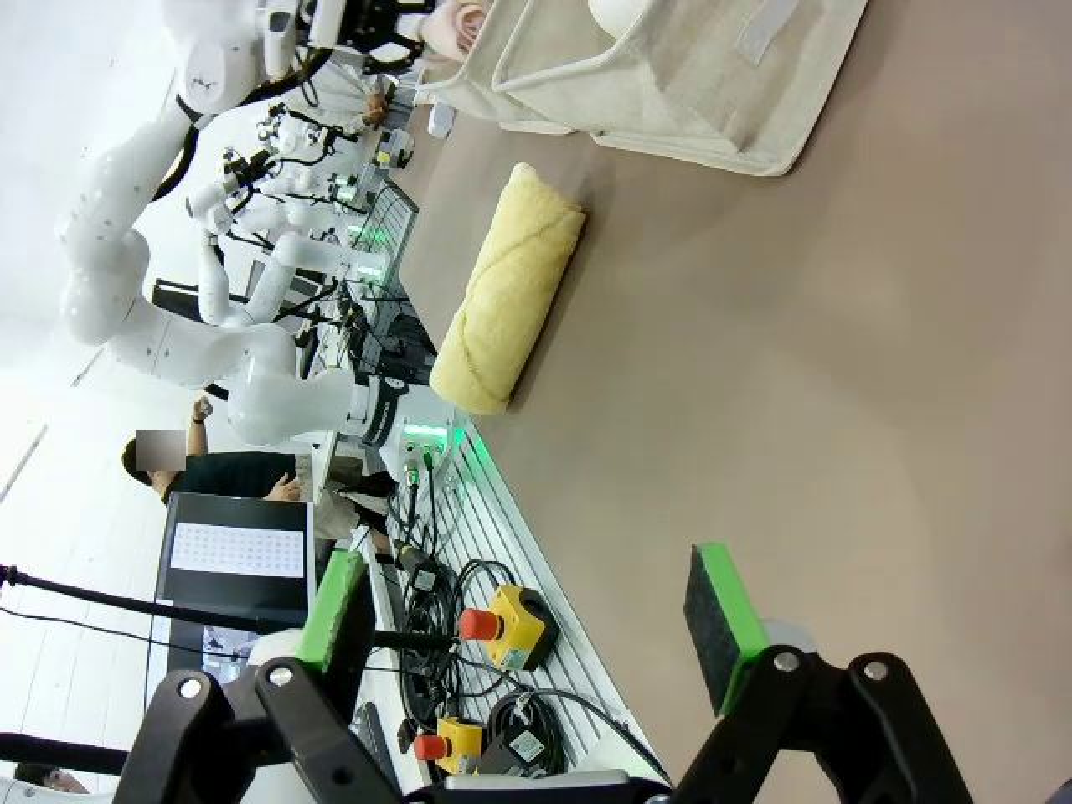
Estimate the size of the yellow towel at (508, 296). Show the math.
Actual size ≈ 21.8 cm
Edges: (463, 409), (552, 187)
Size in pixels = √((552 − 463)² + (409 − 187)²) = 239 px
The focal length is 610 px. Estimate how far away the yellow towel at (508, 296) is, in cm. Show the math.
Distance from the camera = focal length × actual size / size in pixels = 610 × 21.8 / 239 = 55.6 cm
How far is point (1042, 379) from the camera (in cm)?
17.8
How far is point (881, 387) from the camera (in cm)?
24.9
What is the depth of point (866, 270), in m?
0.266
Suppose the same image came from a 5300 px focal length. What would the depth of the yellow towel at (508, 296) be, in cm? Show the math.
Distance from the camera = focal length × actual size / size in pixels = 5300 × 21.8 / 239 = 483.4 cm
